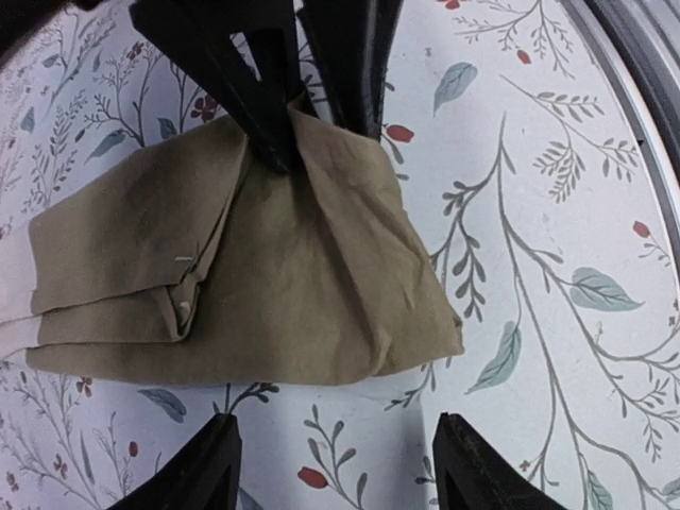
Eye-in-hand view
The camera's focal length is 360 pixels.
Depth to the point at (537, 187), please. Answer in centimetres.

12

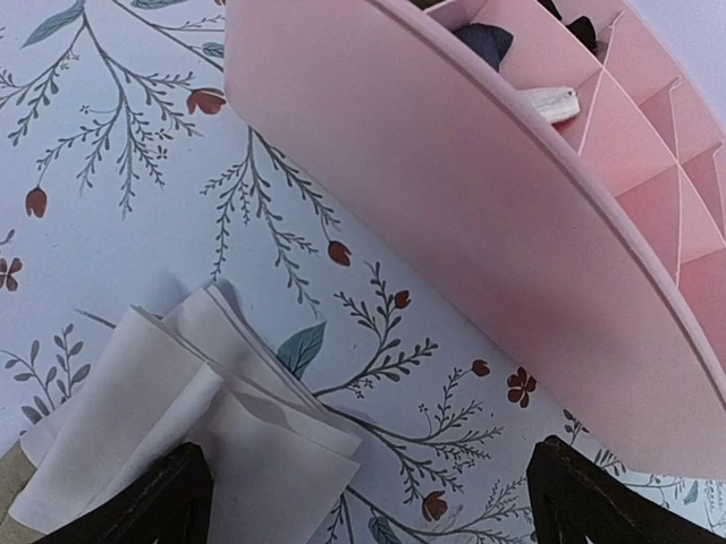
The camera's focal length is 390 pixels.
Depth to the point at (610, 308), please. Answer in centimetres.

9

